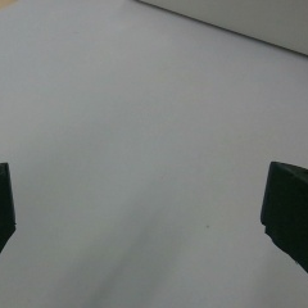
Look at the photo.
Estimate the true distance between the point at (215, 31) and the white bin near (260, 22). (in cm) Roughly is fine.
5 centimetres
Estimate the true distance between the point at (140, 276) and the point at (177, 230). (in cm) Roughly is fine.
4 centimetres
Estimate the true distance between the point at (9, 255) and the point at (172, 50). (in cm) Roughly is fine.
26 centimetres
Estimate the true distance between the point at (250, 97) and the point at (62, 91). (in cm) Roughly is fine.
18 centimetres
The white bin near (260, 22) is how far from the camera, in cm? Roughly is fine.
32 centimetres
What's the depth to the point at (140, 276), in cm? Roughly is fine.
17 centimetres
